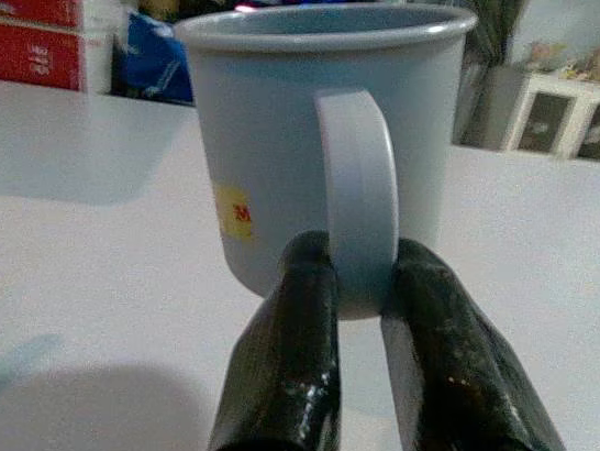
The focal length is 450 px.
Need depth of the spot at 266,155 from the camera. 10.7 cm
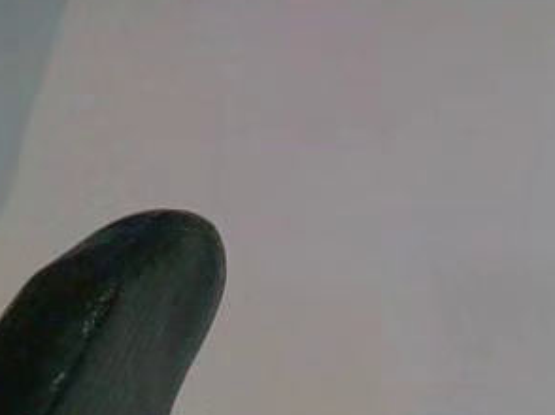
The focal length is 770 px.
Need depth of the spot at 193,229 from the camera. 10.0 cm
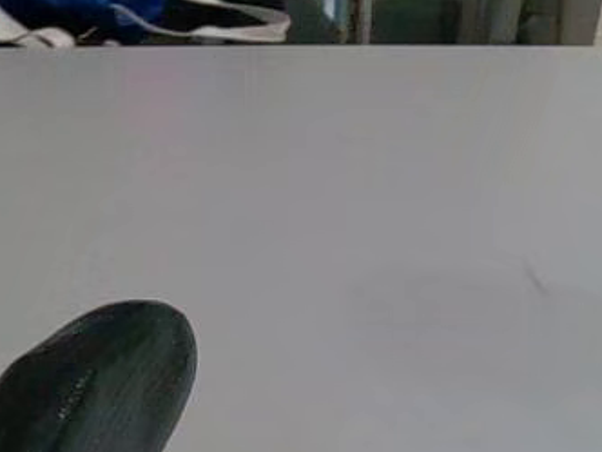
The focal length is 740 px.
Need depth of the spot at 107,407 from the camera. 7.7 cm
